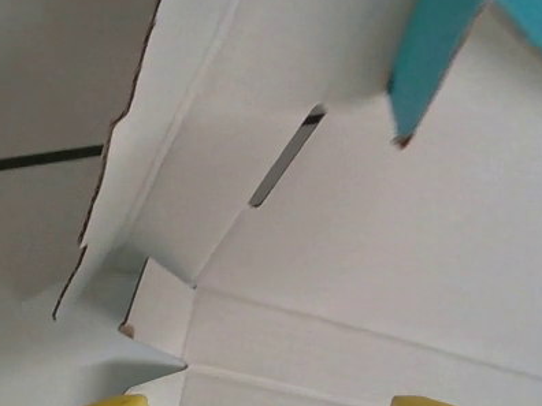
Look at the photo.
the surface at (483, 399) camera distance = 22 cm
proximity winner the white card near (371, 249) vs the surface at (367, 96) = the surface at (367, 96)
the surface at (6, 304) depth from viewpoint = 16 cm
